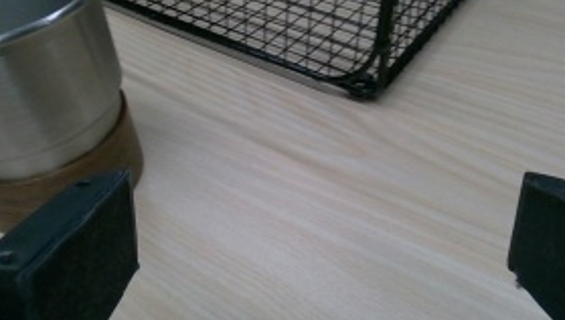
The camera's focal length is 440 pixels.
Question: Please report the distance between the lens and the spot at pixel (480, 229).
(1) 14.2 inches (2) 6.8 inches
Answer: 2

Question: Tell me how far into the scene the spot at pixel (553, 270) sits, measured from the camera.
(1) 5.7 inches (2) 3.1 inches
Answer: 2

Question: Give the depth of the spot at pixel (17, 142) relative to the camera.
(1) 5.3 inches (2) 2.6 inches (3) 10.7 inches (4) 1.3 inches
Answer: 1

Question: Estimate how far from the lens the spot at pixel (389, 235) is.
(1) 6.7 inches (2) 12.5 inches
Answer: 1

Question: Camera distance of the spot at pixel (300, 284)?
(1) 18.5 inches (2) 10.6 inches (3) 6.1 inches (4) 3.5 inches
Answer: 3

